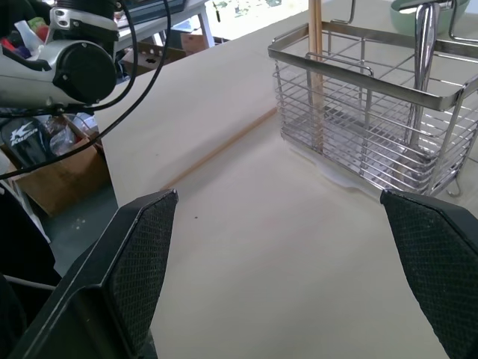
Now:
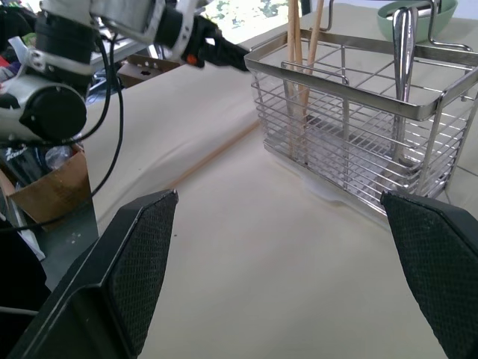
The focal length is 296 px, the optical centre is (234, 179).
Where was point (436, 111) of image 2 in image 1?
[457, 102]
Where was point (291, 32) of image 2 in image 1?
[312, 24]
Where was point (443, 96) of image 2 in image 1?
[464, 88]
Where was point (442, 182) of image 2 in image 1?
[453, 171]
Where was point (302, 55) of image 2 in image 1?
[322, 47]
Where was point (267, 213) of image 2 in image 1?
[284, 198]
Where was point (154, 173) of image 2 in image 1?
[172, 158]
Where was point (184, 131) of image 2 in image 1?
[199, 118]
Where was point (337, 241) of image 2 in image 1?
[353, 225]
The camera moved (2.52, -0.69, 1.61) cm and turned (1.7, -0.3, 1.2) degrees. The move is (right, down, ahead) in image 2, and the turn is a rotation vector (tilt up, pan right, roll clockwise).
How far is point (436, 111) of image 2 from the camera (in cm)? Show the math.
In image 1: (457, 102)
Lens distortion: small
Corrected for the turn = (457, 102) rotated by (-1.7, 0.3, -1.2) degrees = (456, 106)
Parallax in x = 456 - 436 = 20 px
Pixels from centre = 456 - 234 = 222 px
Depth = (focal length × move right - pixels from centre × move ahead) / parallax = (296 × 2.52 - 222 × 1.61) / 20 = (745.92 - 357.42) / 20 = 388.5 / 20 = 19.4 cm
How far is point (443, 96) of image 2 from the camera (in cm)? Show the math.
In image 1: (464, 88)
Lens distortion: small
Corrected for the turn = (464, 88) rotated by (-1.7, 0.3, -1.2) degrees = (463, 92)
Parallax in x = 463 - 443 = 20 px
Pixels from centre = 463 - 234 = 229 px
Depth = (focal length × move right - pixels from centre × move ahead) / parallax = (296 × 2.52 - 229 × 1.61) / 20 = (745.92 - 368.69) / 20 = 377.23 / 20 = 18.9 cm
